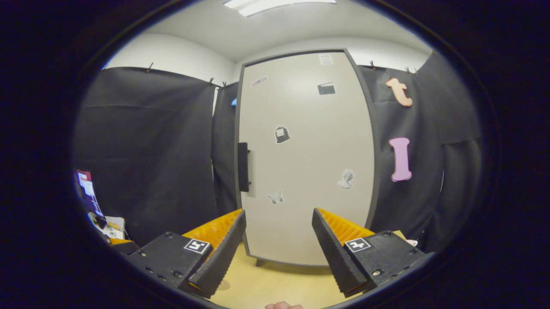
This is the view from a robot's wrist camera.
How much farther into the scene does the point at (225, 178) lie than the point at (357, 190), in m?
The additional distance from the camera to the point at (225, 178), beyond the point at (357, 190), is 0.863 m.
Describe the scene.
A pale door with a dark frame and a dark handle on its left side stands in front of the gripper, with several small stickers on it. Black curtains hang on both sides, with two colourful letter shapes on the right one. The gripper's orange and black jaws reach in from below over a light floor, and a bright light shines on the ceiling.
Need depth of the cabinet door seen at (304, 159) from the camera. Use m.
In this image, the depth of the cabinet door seen at (304, 159) is roughly 0.341 m.
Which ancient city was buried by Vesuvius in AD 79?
Pompeii.
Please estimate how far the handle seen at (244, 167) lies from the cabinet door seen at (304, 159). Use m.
Between the handle seen at (244, 167) and the cabinet door seen at (304, 159), the distance is 0.173 m.
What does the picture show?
A fisheye view of a gripper's two jaws facing a pale, stickered door between black curtains.
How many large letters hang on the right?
Two.
